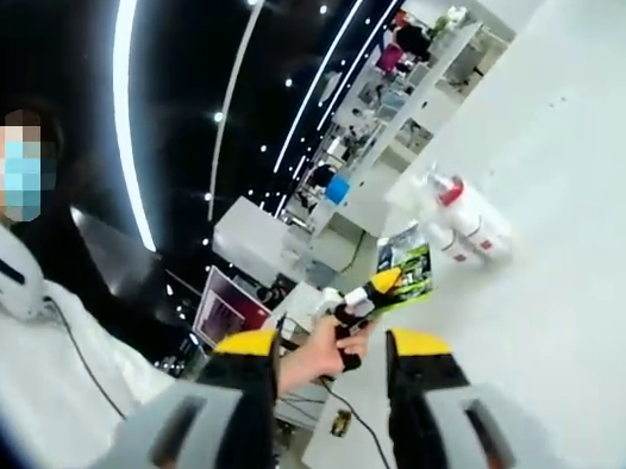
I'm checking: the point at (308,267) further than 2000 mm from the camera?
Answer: Yes
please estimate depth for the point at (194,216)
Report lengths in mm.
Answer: Depth: 4076 mm.
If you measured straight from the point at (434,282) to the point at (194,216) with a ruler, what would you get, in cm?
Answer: That's roughly 435.5 cm.
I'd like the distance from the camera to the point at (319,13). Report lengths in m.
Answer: It's roughly 2.802 m from the lens.
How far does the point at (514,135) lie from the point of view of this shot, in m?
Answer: Close to 0.355 m.
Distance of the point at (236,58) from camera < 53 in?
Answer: No
